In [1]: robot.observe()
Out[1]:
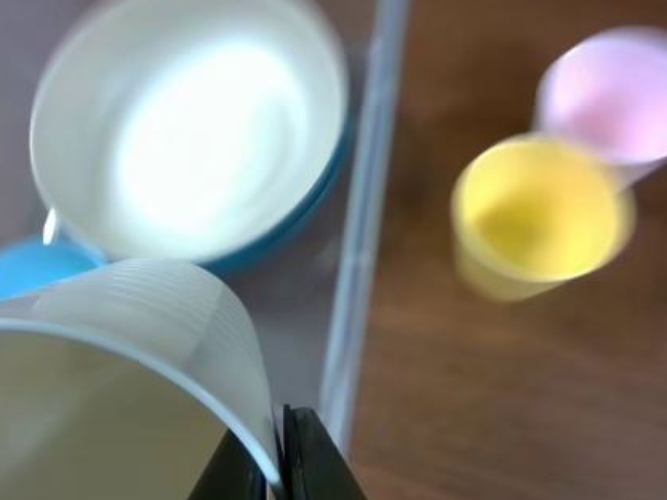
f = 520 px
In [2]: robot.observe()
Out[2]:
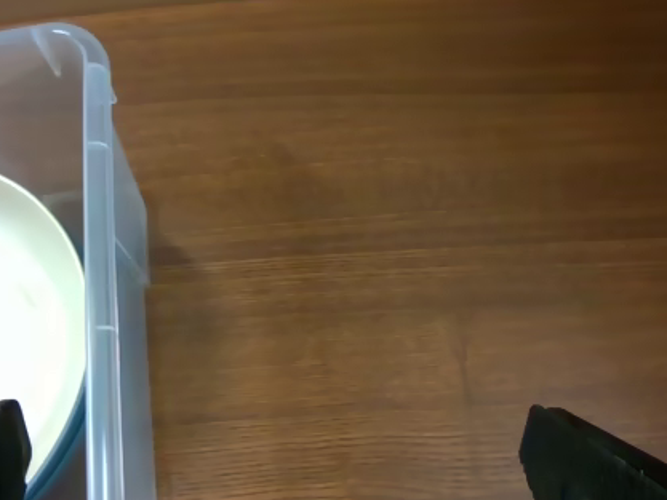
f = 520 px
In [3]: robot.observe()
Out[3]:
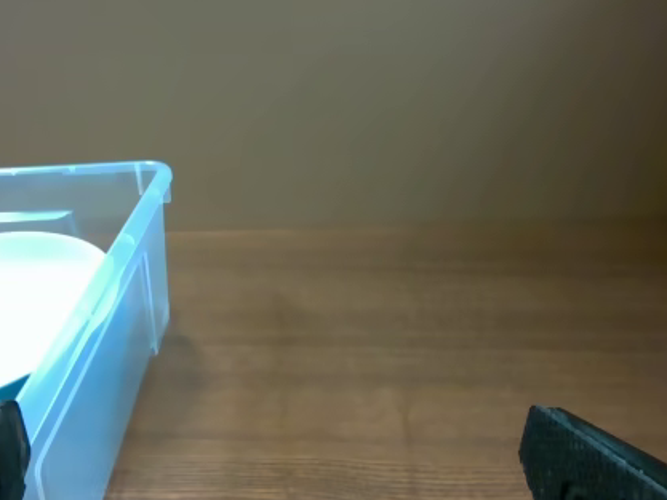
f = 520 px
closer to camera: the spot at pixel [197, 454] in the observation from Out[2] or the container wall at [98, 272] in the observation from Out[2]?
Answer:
container wall at [98, 272] in the observation from Out[2]
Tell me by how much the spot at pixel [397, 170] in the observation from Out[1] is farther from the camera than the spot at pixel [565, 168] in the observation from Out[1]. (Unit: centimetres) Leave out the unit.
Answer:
9.3
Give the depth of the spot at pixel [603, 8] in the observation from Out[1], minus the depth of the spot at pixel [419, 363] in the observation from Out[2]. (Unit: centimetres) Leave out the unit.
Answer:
8.0
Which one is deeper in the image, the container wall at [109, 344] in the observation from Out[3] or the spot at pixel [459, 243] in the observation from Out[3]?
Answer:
spot at pixel [459, 243] in the observation from Out[3]
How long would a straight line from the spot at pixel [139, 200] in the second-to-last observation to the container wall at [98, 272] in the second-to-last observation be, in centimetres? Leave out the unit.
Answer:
14.8
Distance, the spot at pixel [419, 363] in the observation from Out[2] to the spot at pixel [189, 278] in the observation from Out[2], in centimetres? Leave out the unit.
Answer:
15.4
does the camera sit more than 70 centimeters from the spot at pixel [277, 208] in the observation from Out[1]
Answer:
no
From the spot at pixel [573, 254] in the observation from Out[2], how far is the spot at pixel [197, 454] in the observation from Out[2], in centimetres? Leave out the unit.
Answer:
26.8
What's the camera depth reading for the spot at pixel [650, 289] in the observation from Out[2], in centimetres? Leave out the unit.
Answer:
34.8
